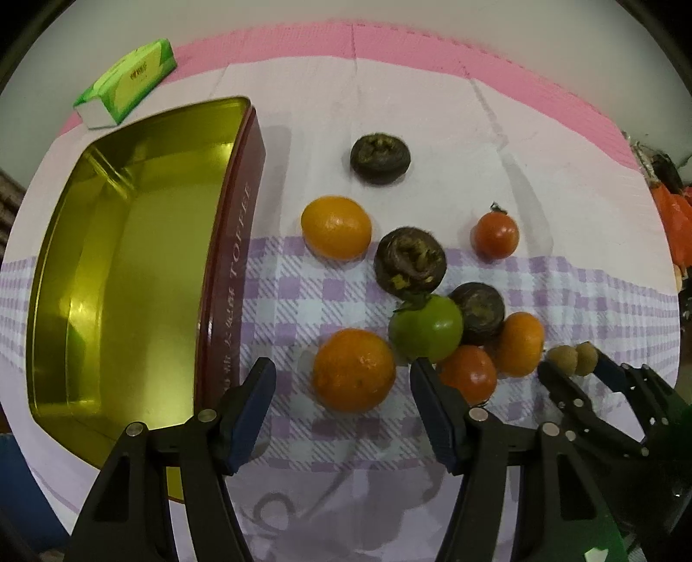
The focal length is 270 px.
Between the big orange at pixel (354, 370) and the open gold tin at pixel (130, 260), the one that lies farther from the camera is the open gold tin.
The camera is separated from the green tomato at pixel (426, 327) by one hundred twenty-one millimetres.
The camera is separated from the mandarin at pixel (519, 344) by one hundred twenty-two millimetres.
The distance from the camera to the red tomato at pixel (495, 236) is one hundred forty-seven millimetres.
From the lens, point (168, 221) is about one hundred fifty-nine millimetres away.
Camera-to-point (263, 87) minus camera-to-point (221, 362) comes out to eighty-seven millimetres.
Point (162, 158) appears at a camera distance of one hundred seventy-two millimetres.
